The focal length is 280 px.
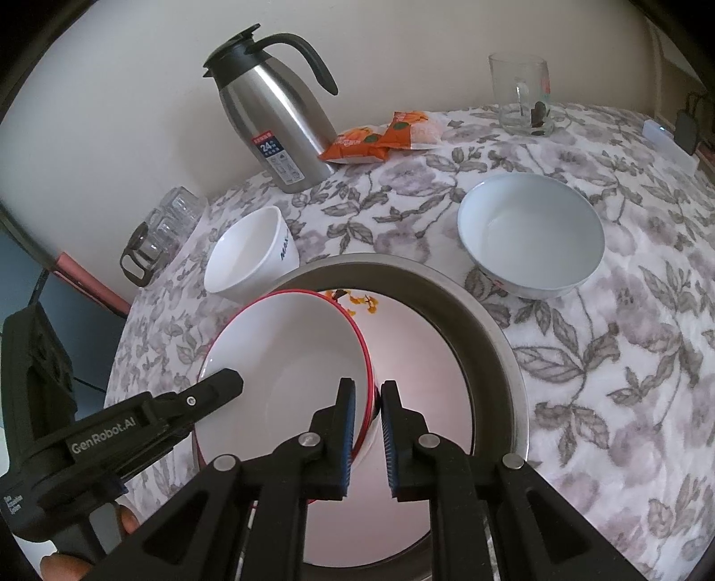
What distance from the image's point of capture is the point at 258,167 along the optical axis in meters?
0.525

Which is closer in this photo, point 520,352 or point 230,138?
point 520,352

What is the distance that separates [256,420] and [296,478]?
11.0 centimetres

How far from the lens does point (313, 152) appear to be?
341 mm

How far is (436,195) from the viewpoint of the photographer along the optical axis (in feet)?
0.898

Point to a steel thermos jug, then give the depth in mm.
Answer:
(272, 115), 282 mm

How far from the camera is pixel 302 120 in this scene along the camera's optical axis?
304mm

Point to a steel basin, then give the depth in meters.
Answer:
(491,331), 0.133 meters

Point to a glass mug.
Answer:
(523, 98)

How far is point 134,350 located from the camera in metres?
0.429

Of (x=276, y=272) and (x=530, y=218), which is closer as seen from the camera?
(x=530, y=218)

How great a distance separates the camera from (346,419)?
9.0 centimetres

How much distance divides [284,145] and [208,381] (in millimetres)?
328

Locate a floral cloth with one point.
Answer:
[626,313]

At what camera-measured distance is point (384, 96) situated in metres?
0.376

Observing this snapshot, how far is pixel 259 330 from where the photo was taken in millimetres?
158

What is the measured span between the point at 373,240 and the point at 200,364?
0.870 feet

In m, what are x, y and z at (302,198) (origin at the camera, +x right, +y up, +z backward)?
(-0.090, 0.175, -0.380)

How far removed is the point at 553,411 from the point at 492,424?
0.076m

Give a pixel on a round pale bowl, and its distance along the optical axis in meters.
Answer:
[532, 233], 0.186 meters

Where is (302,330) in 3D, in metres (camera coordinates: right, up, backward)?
(-0.035, -0.009, -0.156)

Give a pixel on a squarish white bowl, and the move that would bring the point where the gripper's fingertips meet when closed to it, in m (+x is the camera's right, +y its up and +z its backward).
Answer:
[248,257], offset (-0.150, 0.112, -0.204)

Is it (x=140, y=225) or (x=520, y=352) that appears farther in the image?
(x=140, y=225)
